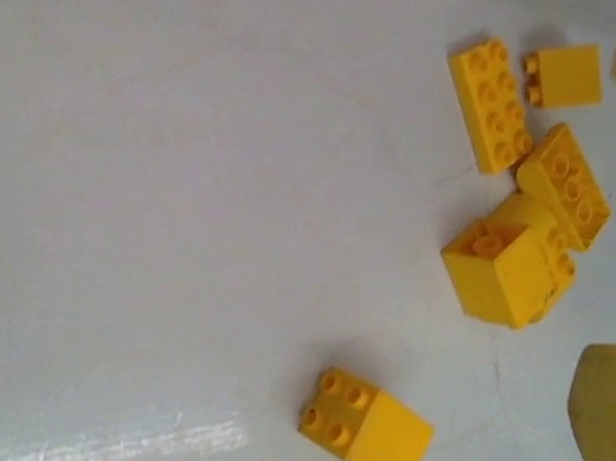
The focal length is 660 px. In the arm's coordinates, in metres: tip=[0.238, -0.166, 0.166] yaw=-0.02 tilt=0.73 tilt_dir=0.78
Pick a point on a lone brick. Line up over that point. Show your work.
Lone brick: pixel (364, 429)
Going straight down, the gripper lands at: (3, 262)
Offset right in the image ≈ 0.130 m
Offset up in the image ≈ -0.071 m
Image right, in the arm's axes = (cos(yaw), sin(yaw)) = (cos(-0.02), sin(-0.02)) = (1.000, -0.020)
Image up, in the arm's axes = (-sin(yaw), cos(yaw)) = (0.020, 1.000)
Move = offset right × image right + offset up × image up = 0.130 × (1.000, -0.020) + (-0.071) × (0.020, 1.000) = (0.129, -0.074) m
New position = tip + move = (0.238, -0.166) + (0.129, -0.074) = (0.367, -0.240) m
Distance to move = √(0.129² + (-0.074)²) = 0.149 m
Lined up already (within 0.02 m)? 0.149 ≥ 0.02, so no
